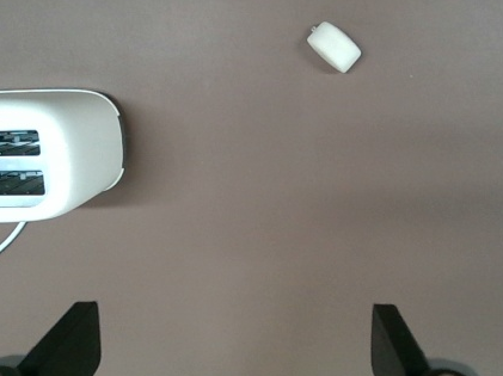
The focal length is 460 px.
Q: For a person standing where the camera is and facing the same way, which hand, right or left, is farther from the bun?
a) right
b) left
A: b)
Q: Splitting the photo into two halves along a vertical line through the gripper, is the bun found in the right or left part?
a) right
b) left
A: a)
